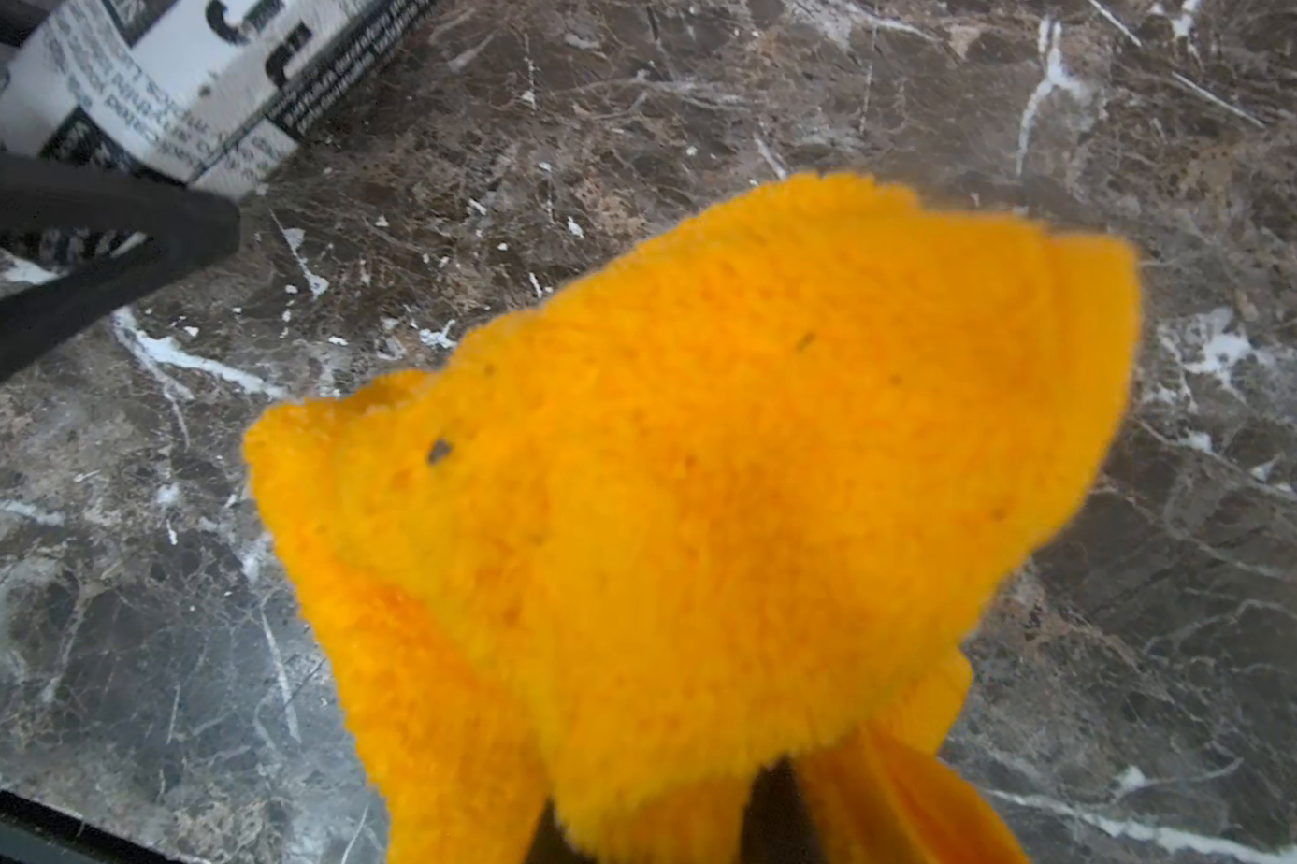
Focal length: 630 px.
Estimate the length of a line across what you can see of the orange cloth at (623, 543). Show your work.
Real size ≈ 10.3 cm
Edge pixels: (274, 543), (1044, 543)
Apparent size = 1044 − 274 = 770 px
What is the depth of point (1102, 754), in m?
0.212
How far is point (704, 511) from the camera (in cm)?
6.4
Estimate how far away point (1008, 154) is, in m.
0.256
